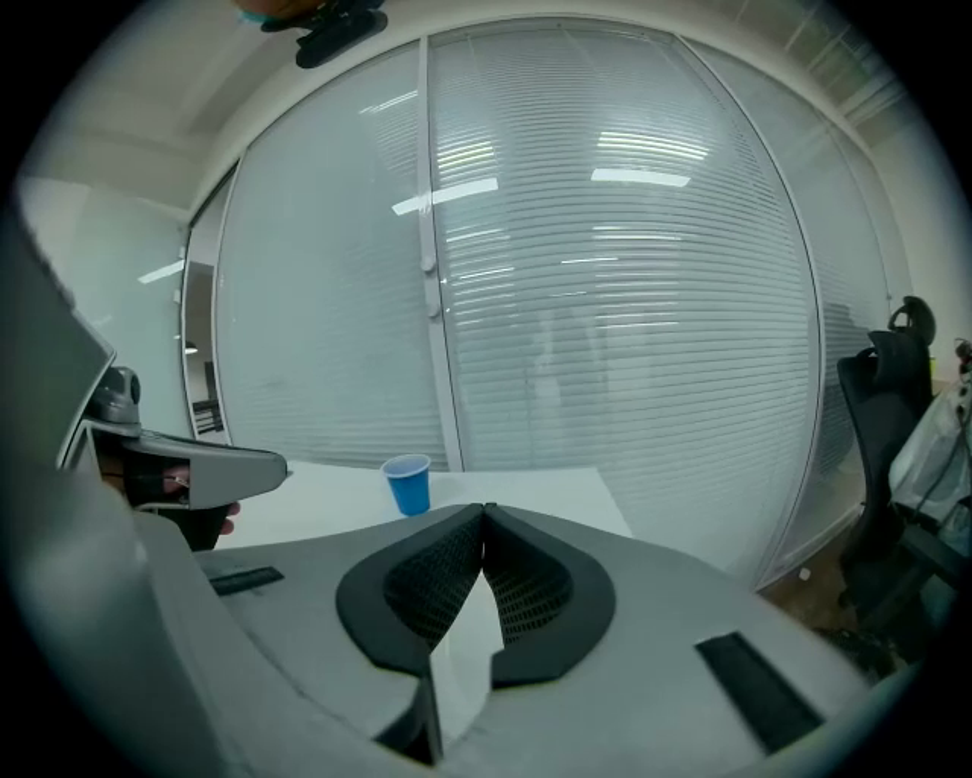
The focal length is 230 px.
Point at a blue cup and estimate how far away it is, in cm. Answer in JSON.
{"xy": [406, 483], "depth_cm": 28.7}
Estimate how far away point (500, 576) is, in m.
0.084
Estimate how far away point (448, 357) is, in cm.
45.9
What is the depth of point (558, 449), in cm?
47.1
